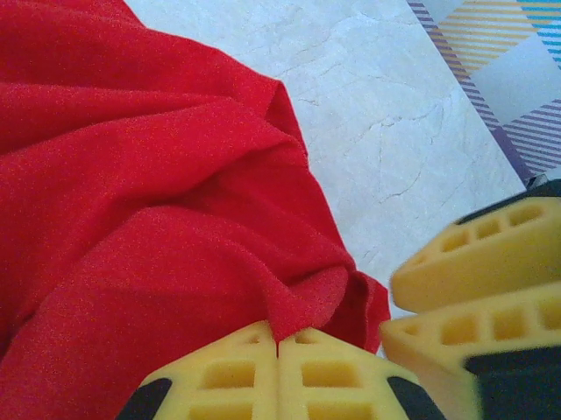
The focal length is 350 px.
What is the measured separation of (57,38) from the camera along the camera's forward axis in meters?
0.15

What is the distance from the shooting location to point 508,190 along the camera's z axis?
1.378 feet

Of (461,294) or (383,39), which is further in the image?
(383,39)

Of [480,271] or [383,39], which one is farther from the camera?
[383,39]

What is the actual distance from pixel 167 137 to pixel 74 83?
0.216 feet

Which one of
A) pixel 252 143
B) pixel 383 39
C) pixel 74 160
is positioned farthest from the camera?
pixel 383 39

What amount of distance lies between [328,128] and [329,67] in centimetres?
6.8

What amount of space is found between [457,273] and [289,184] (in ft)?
0.28

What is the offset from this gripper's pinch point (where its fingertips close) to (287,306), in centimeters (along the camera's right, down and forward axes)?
(0.2, -1.1, -0.5)

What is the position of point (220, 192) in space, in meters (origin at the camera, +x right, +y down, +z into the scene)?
(-0.026, -0.009, 0.160)

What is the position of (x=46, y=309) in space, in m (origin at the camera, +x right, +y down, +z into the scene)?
(-0.073, 0.031, 0.109)

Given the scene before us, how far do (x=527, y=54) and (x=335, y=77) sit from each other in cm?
30.8

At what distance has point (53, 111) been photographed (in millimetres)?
129

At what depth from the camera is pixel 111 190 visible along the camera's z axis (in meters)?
0.12

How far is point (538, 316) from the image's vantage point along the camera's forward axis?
3.16 inches

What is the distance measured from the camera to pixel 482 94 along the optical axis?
1.622 ft

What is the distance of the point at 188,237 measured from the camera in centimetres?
12.0

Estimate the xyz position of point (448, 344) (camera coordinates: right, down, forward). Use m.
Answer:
(0.049, 0.037, 0.096)

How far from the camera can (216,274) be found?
11.6cm

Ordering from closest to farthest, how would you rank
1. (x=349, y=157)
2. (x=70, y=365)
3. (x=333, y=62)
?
(x=70, y=365) → (x=349, y=157) → (x=333, y=62)

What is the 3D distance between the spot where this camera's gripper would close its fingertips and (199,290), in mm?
35

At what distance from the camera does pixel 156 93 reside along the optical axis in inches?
6.10

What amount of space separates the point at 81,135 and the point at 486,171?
1.412ft

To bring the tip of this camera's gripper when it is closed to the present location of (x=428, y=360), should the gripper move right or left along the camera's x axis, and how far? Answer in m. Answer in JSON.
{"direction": "right", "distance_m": 0.039}

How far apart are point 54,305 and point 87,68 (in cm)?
11.4

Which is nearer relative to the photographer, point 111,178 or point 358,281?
point 111,178

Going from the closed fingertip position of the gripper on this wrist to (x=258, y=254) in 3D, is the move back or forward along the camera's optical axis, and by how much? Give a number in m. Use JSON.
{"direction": "forward", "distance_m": 0.044}
